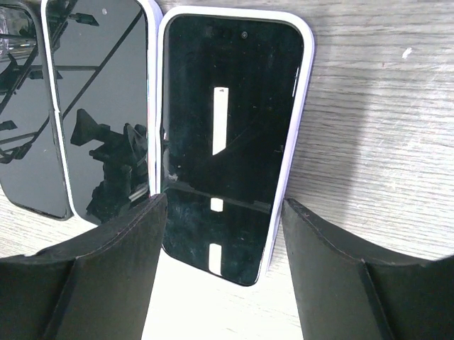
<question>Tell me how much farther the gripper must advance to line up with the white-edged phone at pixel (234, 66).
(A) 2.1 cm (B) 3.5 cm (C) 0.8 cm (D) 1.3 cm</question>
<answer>B</answer>
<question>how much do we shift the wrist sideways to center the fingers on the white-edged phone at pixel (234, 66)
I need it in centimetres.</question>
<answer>0.6 cm to the right.</answer>
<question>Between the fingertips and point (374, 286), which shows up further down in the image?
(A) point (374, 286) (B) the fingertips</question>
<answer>A</answer>
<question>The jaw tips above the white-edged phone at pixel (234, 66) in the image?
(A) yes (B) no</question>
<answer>B</answer>
